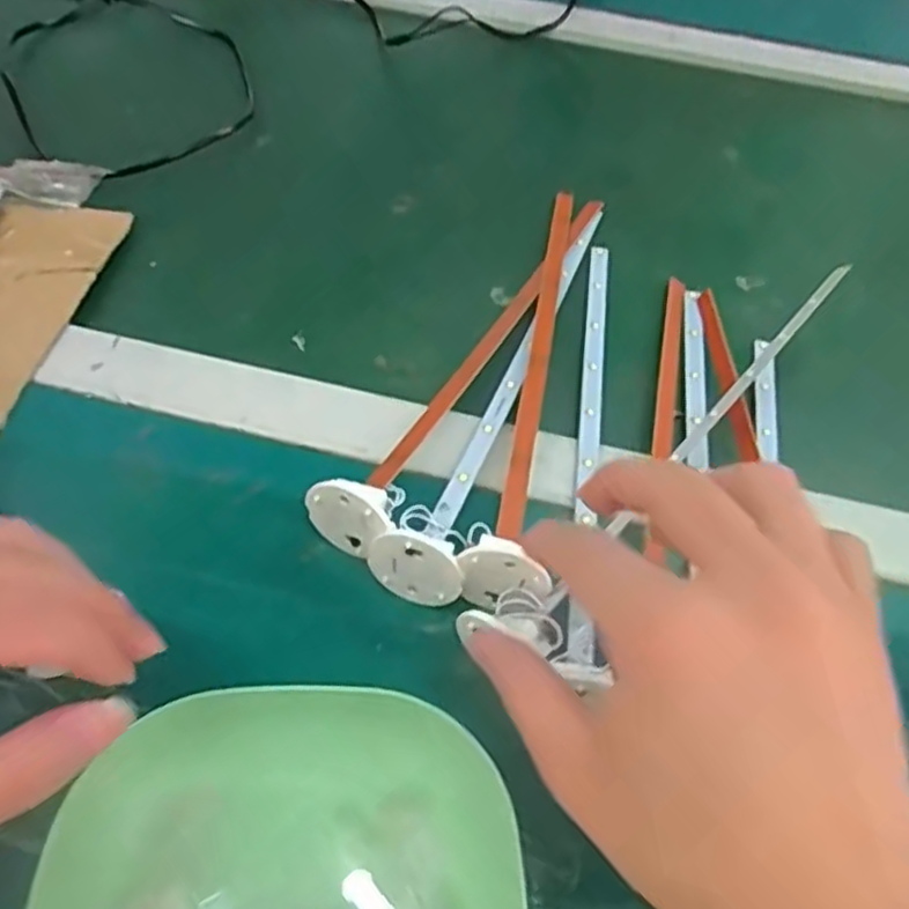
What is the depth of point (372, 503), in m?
0.382
